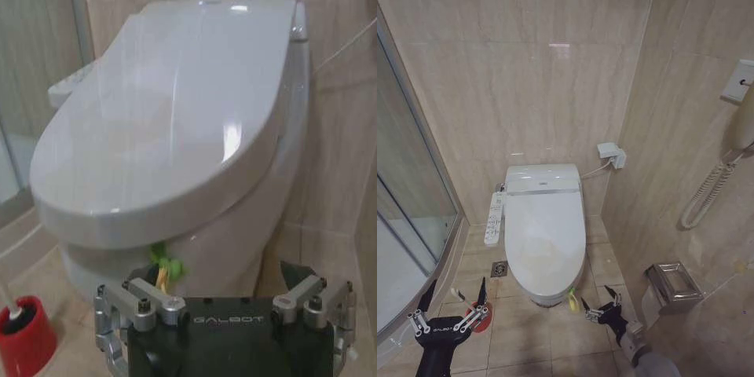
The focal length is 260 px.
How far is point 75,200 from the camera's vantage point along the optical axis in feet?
0.975

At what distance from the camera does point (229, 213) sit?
331 millimetres

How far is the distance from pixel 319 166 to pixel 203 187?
0.709 m

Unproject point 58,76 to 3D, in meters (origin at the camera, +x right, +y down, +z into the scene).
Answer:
(-0.492, -0.320, 1.025)

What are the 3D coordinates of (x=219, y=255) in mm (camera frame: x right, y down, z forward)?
(42, 67, 337)

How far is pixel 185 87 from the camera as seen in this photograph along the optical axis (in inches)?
17.17

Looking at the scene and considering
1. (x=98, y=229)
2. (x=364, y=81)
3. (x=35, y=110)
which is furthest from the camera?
(x=35, y=110)

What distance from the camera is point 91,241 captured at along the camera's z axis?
28.7cm

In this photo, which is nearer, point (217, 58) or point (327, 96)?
point (217, 58)

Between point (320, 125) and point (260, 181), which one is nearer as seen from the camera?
point (260, 181)

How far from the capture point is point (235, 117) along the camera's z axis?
0.362 metres

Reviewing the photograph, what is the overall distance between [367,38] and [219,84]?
58.3 cm

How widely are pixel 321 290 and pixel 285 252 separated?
2.622 feet

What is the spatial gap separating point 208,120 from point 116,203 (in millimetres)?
162

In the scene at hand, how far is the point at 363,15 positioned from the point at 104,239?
833 millimetres

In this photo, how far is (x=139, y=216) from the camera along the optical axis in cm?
27.7

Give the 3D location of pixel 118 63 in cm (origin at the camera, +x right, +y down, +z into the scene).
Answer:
(-14.3, -19.3, 54.4)

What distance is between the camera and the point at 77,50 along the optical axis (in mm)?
1057

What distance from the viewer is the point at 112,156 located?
0.349 m

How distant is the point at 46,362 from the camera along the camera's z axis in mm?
642

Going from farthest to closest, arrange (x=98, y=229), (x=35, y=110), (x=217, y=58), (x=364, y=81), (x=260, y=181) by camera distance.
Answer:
(x=35, y=110) → (x=364, y=81) → (x=217, y=58) → (x=260, y=181) → (x=98, y=229)

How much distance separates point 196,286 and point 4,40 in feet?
2.883

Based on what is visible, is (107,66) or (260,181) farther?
(107,66)
